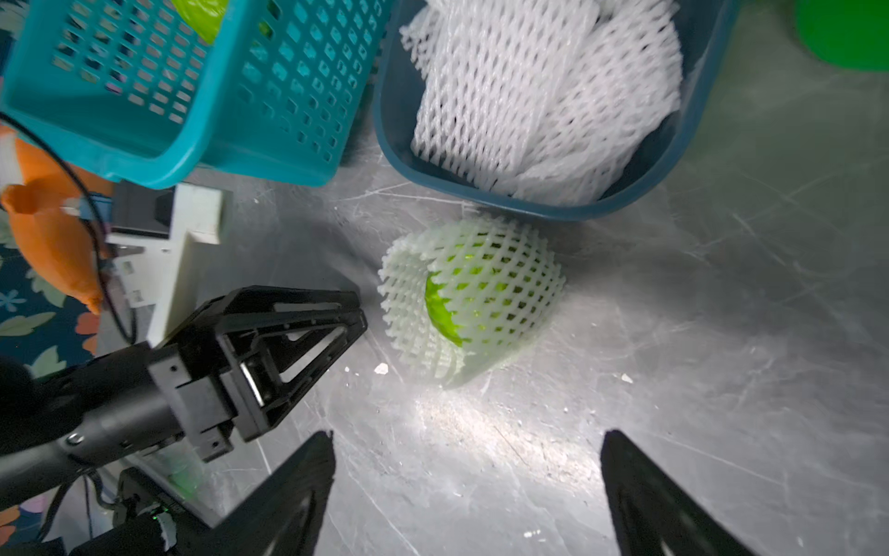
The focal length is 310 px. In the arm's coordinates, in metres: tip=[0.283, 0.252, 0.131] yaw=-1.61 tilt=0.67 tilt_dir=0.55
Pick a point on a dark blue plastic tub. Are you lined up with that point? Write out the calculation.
Dark blue plastic tub: at (702, 59)
Going straight down, the gripper lands at: (535, 369)
Error right in the image: about 0.080 m
Error up in the image: about 0.132 m
Image right, in the arm's axes = (cos(yaw), sin(yaw)) = (cos(-1.61), sin(-1.61)) = (-0.039, -0.999)
Image up, in the arm's axes = (-sin(yaw), cos(yaw)) = (0.999, -0.039)
Move = error right * image right + error up * image up = 0.080 * (-0.039, -0.999) + 0.132 * (0.999, -0.039) = (0.129, -0.085) m
Target = tip + move = (0.283, 0.252) + (0.129, -0.085) = (0.412, 0.167) m
Length of the move = sqrt(0.129^2 + (-0.085)^2) = 0.154 m
Lined up (within 0.02 m)? 0.154 >= 0.02, so no
